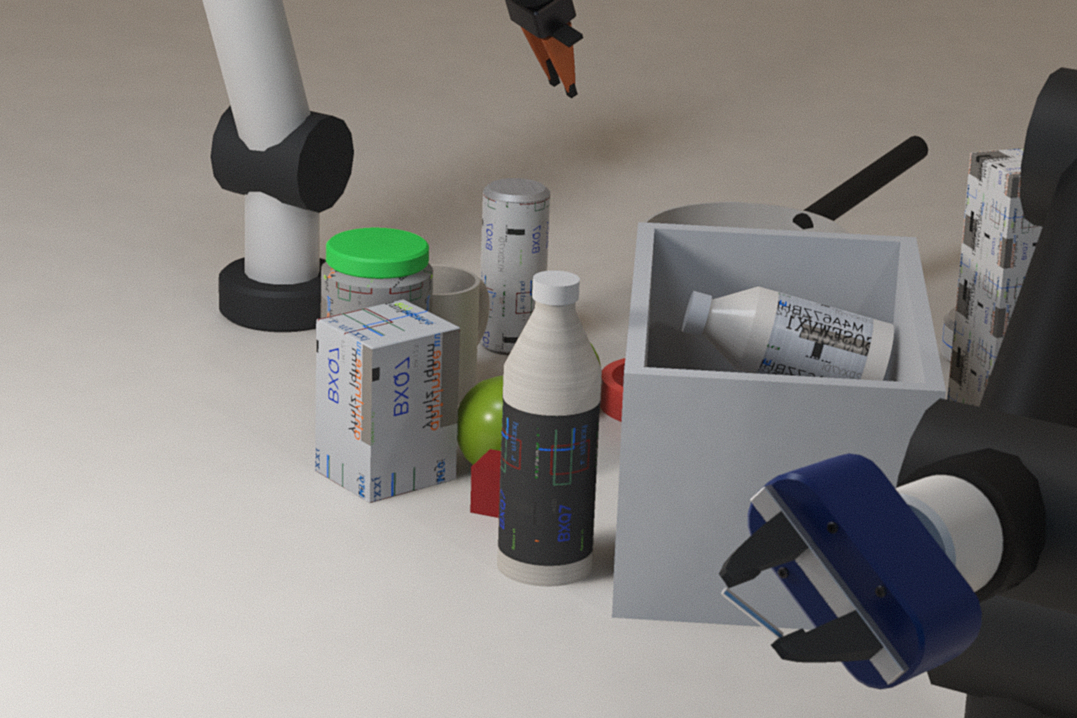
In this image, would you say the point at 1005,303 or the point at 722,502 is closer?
the point at 722,502

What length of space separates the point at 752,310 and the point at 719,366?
10.5 cm

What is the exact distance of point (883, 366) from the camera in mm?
1986

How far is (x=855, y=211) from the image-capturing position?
8.696 feet

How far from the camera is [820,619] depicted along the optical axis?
4.003ft

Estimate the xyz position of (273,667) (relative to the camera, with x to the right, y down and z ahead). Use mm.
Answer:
(-164, 190, 1759)

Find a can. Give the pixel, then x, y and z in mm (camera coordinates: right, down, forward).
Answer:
[512,256], at (-20, -81, 2237)

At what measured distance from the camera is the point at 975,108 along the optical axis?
9.820 ft

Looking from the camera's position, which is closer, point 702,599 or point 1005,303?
point 702,599

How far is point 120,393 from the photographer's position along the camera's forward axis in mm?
2168

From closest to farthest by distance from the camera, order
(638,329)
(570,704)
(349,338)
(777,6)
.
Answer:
(570,704), (638,329), (349,338), (777,6)

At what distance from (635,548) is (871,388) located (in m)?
0.184

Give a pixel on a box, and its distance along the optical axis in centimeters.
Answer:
(386, 399), 197.3 centimeters

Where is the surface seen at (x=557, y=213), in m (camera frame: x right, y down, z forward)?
(0.017, -0.134, 2.614)

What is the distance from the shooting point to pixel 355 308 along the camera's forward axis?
204.7 centimetres

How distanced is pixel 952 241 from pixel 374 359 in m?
0.799

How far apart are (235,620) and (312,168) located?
0.545 metres

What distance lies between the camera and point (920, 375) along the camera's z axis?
1.822m

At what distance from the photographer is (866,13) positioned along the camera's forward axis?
3.357m
